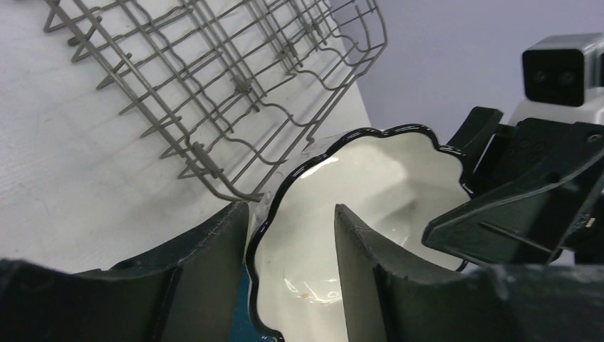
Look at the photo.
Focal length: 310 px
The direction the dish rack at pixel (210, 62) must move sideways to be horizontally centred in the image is right.
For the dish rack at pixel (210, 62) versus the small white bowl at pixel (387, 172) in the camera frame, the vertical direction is up.
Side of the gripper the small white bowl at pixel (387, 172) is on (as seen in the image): right
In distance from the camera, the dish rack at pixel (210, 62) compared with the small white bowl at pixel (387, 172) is farther.
